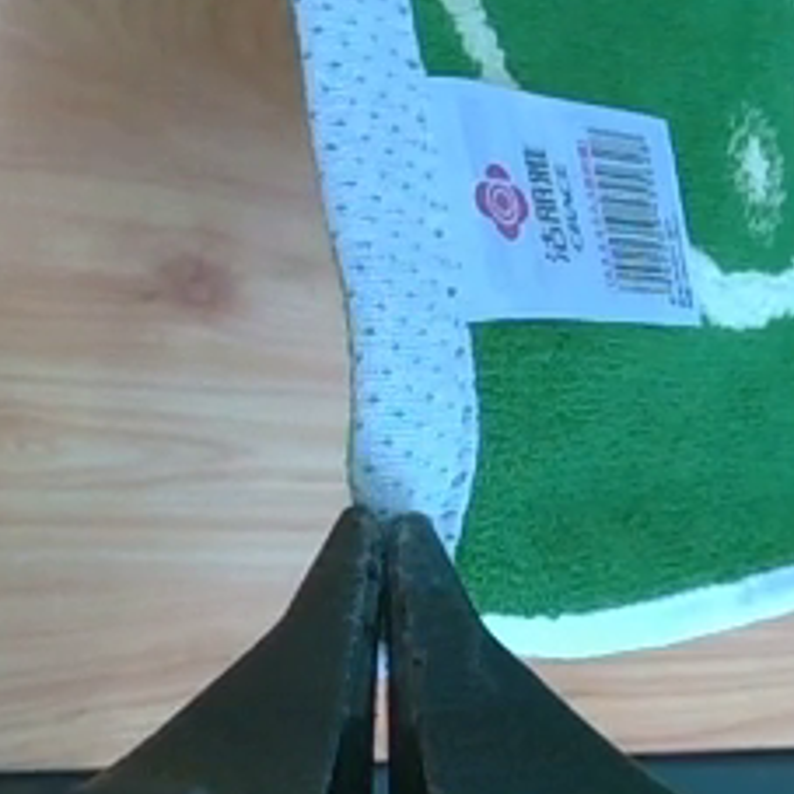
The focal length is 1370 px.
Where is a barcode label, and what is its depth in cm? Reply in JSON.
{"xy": [568, 229], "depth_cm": 21.2}
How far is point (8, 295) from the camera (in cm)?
23.6
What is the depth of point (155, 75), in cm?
22.4
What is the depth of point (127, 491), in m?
0.261
